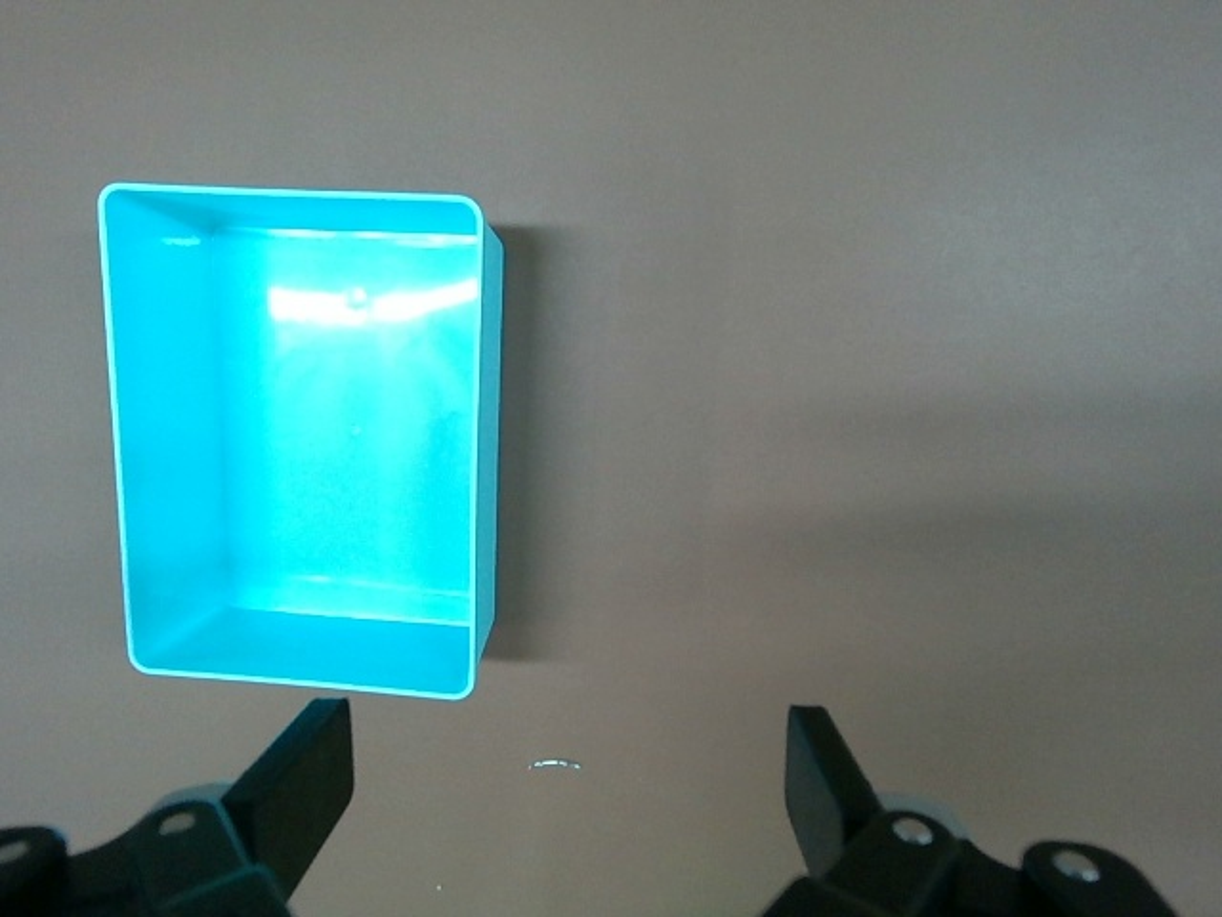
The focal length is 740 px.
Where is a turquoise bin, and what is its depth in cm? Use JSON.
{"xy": [302, 339], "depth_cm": 56.0}
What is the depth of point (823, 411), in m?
0.547
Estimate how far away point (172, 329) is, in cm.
52.3
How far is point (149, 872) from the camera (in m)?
0.097
